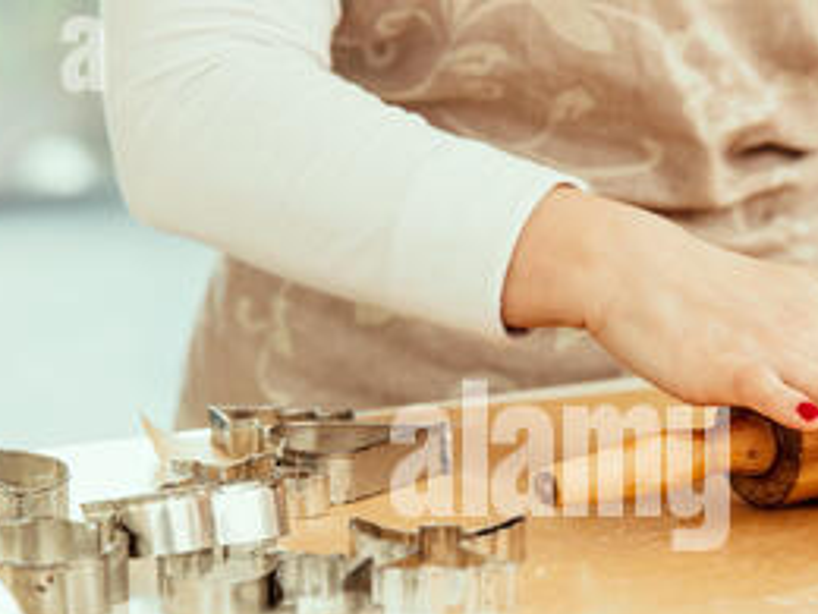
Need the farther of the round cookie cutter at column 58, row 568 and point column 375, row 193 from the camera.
Point column 375, row 193.
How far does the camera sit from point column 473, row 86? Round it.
135 centimeters.
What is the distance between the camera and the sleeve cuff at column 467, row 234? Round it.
113 centimeters.
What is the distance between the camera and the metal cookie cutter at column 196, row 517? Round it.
105 centimeters.
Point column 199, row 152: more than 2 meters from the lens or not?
No.
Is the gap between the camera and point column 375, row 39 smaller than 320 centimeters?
Yes.
